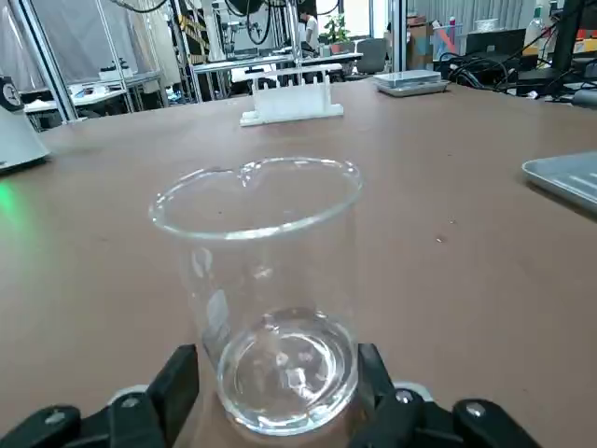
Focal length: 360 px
the tray at pixel (569,176) lateral side vs the fingertips:
right
the tray at pixel (569,176) vertical alignment error from the tool axis, hand camera (meters):
up by 0.079
fingertip plane to the tray at pixel (569,176) (meters):
0.192
